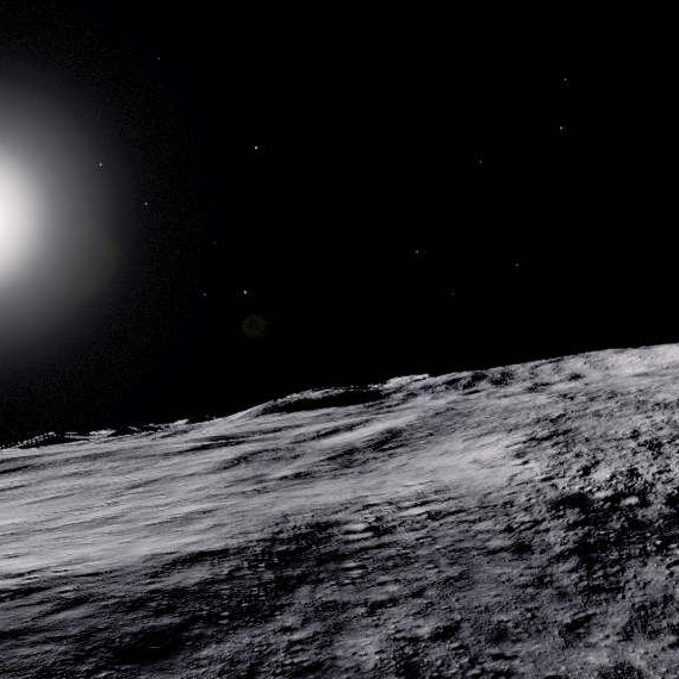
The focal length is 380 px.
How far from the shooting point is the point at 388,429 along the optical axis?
183ft

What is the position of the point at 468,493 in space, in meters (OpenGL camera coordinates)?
(7.58, -9.29, -22.14)

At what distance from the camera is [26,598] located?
11.6 m

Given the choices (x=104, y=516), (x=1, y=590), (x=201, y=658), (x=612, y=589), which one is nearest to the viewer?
(x=201, y=658)

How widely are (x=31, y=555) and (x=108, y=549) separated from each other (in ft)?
10.5

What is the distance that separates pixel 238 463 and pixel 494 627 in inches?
1477

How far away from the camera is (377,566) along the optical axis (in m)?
13.7

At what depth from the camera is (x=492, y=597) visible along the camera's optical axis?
36.7 feet

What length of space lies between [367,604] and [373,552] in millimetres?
3945

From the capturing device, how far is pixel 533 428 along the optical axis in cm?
4163

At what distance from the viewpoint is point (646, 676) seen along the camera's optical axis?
7987mm

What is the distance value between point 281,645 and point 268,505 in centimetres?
1438

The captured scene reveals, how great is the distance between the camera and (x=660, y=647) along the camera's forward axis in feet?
28.9

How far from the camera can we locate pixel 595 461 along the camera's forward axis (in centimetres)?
2556

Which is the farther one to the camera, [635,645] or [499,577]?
[499,577]

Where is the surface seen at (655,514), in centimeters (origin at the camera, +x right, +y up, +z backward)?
(1356, -765, -1631)

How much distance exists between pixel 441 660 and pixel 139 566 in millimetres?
11876

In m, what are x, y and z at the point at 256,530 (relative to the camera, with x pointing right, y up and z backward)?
(-4.13, -9.69, -18.41)

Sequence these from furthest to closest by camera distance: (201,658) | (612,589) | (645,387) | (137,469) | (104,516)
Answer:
(645,387), (137,469), (104,516), (612,589), (201,658)

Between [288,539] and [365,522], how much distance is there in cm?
398

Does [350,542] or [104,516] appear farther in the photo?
[104,516]

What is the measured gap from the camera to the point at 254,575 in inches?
524

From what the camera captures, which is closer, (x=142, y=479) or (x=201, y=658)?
(x=201, y=658)
